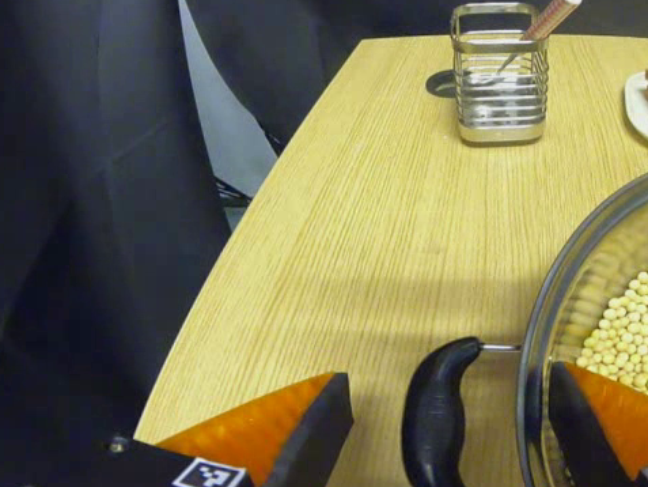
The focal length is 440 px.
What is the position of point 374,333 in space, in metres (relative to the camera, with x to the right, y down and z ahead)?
(0.025, 0.055, 0.225)

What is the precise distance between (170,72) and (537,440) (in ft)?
1.95

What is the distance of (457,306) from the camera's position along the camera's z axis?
0.22 meters

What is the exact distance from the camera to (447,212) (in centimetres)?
26.5

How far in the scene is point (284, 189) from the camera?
31.6 centimetres

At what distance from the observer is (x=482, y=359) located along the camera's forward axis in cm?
19.9

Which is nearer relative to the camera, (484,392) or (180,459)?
(180,459)

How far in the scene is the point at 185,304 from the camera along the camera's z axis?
63.2 cm

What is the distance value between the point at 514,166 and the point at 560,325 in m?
0.17

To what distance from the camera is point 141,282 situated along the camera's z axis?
573 mm

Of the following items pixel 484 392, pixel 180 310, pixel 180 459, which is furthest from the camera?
pixel 180 310

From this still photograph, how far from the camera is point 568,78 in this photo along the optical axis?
1.083 feet

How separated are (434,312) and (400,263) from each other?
0.04 metres

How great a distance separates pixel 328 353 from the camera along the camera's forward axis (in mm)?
224

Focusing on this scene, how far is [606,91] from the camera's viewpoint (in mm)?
303

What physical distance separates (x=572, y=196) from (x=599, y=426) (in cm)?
20.2

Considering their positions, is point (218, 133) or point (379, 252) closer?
point (379, 252)

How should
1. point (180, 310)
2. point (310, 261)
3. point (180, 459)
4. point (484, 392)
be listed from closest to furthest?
point (180, 459) → point (484, 392) → point (310, 261) → point (180, 310)

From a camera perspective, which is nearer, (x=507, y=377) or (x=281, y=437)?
(x=281, y=437)

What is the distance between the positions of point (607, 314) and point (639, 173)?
0.488ft

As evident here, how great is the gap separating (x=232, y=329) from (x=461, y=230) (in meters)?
0.15

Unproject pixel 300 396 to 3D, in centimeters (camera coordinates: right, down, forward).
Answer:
(-1.0, 5.7, 13.4)

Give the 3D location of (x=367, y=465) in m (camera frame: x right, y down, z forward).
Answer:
(0.012, 0.121, 0.180)
